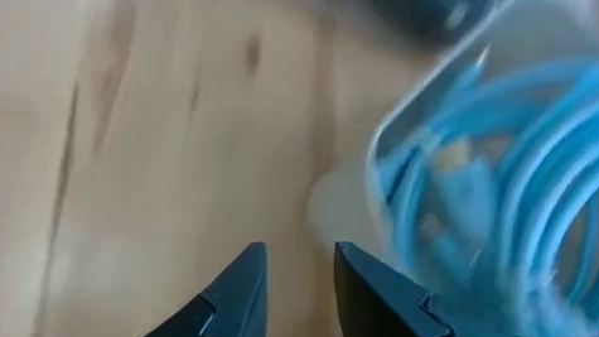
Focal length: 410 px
fingers-to-light blue coil at (581, 135) vertical offset, gripper frame = up: 2.4 centimetres
the light blue coil at (581, 135) depth value = 15.0 centimetres
the light blue coil at (581, 135) left or right of hand = right
